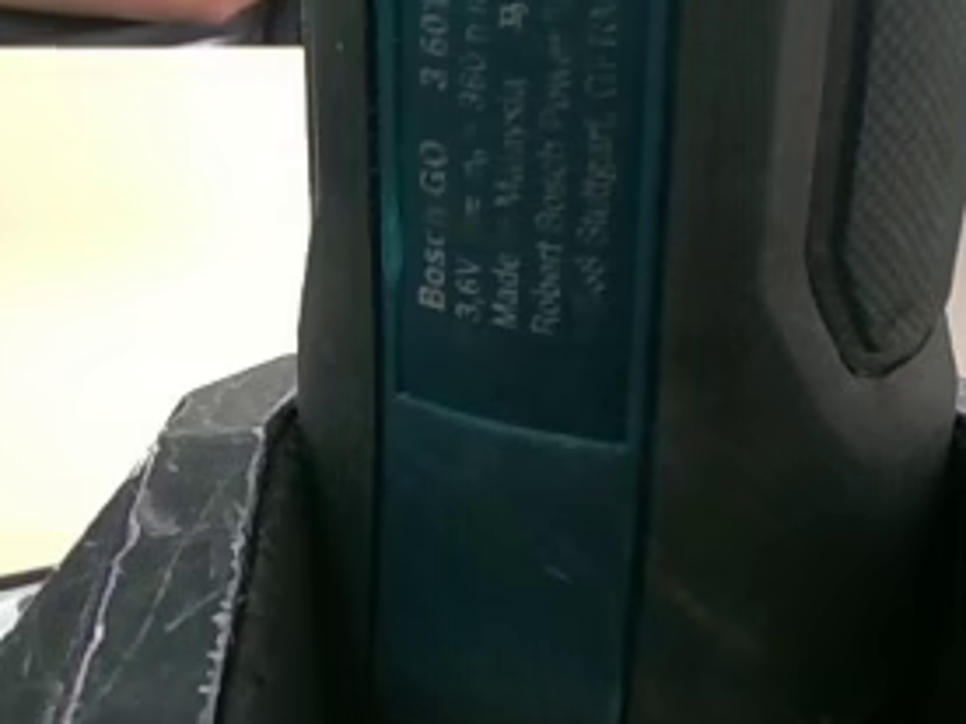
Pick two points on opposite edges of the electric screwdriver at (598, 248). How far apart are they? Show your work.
Actual span ≈ 3.2 cm
Opposite edges: (313, 248), (953, 248)
Span in the image = 953 - 313 = 640 px
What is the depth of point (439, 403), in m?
0.067
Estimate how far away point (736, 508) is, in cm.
6.6
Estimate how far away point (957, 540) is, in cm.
7.7
